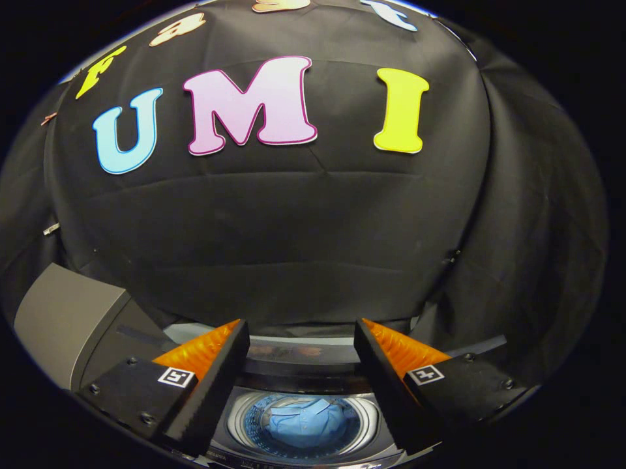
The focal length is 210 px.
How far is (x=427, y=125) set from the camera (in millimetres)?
489

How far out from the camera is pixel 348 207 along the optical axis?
627 millimetres

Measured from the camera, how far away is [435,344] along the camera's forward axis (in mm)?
795

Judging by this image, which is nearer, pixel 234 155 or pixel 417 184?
pixel 234 155

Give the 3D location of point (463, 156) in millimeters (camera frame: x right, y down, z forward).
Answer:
(536, -320, 542)

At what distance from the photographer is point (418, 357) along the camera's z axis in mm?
81

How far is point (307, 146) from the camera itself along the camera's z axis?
20.37 inches

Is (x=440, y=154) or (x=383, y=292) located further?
(x=383, y=292)

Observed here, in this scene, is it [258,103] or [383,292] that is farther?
[383,292]

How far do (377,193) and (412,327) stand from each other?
0.981m

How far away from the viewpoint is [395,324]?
107.9cm

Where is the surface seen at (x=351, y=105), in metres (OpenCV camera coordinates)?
(0.109, -0.398, 0.455)

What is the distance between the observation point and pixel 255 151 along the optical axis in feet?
1.694

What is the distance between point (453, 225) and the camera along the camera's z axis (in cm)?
68.6

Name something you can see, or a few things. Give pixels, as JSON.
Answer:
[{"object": "grey lid", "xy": [66, 319]}, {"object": "top-loading washing machine", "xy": [298, 375]}, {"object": "small clip", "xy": [51, 228]}, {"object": "blue garment", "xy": [303, 423]}]

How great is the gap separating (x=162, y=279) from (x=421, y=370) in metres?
0.984

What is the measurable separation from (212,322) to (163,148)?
38.28 inches

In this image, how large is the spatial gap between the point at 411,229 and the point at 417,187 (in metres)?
0.172
